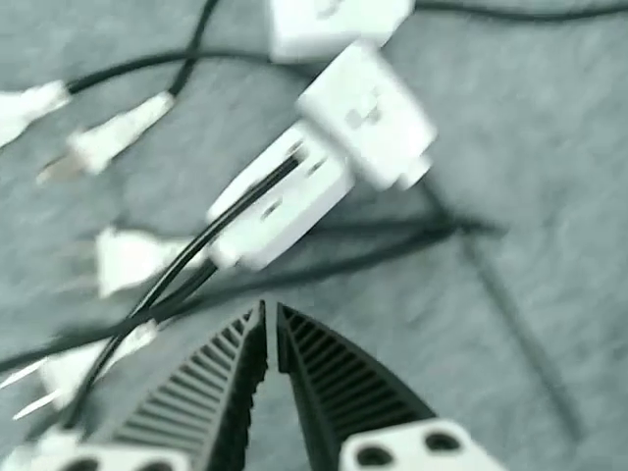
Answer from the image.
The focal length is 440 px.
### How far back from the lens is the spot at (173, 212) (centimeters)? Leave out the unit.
17.9

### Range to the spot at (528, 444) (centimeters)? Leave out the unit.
19.0

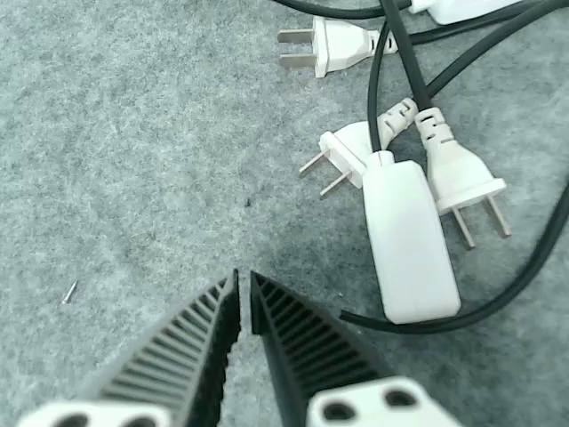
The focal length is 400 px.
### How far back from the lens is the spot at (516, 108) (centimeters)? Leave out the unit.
15.3

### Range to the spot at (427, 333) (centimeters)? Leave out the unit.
13.6

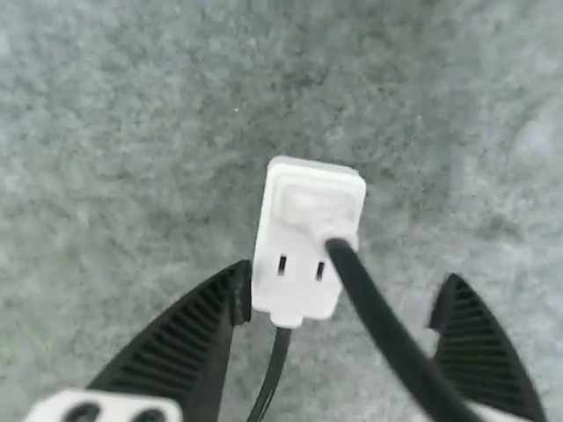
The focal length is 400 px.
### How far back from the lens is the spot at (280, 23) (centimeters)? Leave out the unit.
12.1

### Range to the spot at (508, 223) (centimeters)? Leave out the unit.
14.2

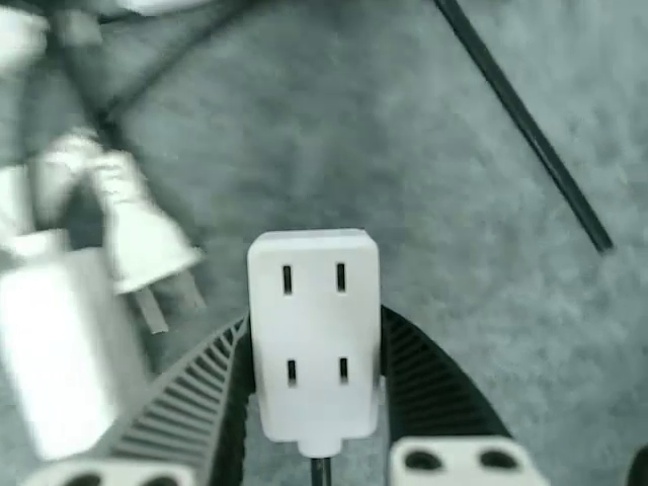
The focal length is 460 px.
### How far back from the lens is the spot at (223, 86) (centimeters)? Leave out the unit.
13.7

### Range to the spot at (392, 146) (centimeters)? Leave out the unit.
14.5

